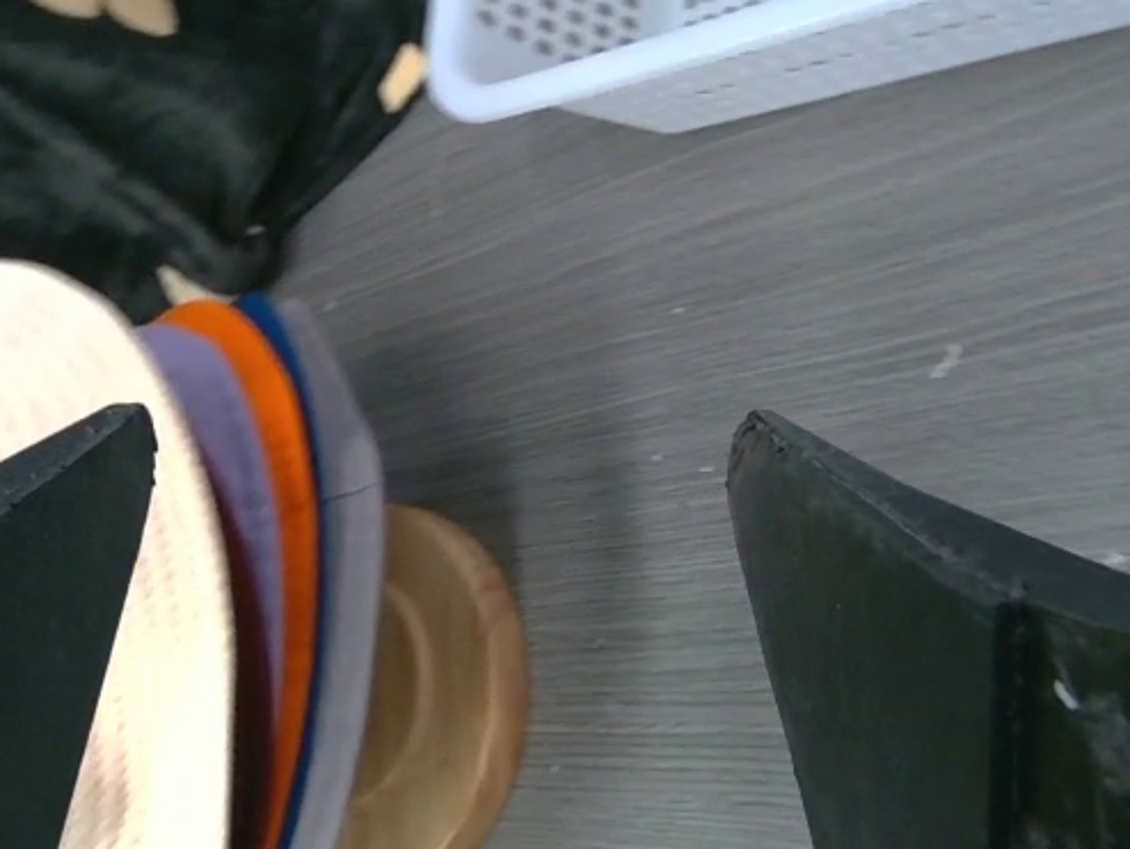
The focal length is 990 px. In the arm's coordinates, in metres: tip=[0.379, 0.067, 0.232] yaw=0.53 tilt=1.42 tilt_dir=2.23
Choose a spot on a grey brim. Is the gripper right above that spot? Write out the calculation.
Grey brim: pixel (355, 532)
Going straight down, the gripper lands at: (929, 630)
Error right in the image ≈ -0.121 m
Error up in the image ≈ 0.028 m
Image right, in the arm's axes = (cos(yaw), sin(yaw)) = (cos(0.53), sin(0.53)) = (0.863, 0.506)
Image up, in the arm's axes = (-sin(yaw), cos(yaw)) = (-0.506, 0.863)
Move = error right · image right + error up · image up = -0.121 · (0.863, 0.506) + 0.028 · (-0.506, 0.863) = (-0.119, -0.037) m
Goal = tip + move = (0.379, 0.067) + (-0.119, -0.037) = (0.260, 0.030) m
Distance to move = √((-0.119)² + (-0.037)²) = 0.125 m
Lined up (within 0.02 m)? 0.125 ≥ 0.02, so no
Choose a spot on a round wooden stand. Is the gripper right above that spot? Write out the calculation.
Round wooden stand: pixel (456, 669)
Going straight down, the gripper lands at: (929, 630)
Error right in the image ≈ -0.168 m
Error up in the image ≈ 0.004 m
Image right, in the arm's axes = (cos(yaw), sin(yaw)) = (cos(0.53), sin(0.53)) = (0.863, 0.506)
Image up, in the arm's axes = (-sin(yaw), cos(yaw)) = (-0.506, 0.863)
Move = error right · image right + error up · image up = -0.168 · (0.863, 0.506) + 0.004 · (-0.506, 0.863) = (-0.147, -0.082) m
Goal = tip + move = (0.379, 0.067) + (-0.147, -0.082) = (0.232, -0.015) m
Distance to move = √((-0.147)² + (-0.082)²) = 0.168 m
Lined up (within 0.02 m)? 0.168 ≥ 0.02, so no
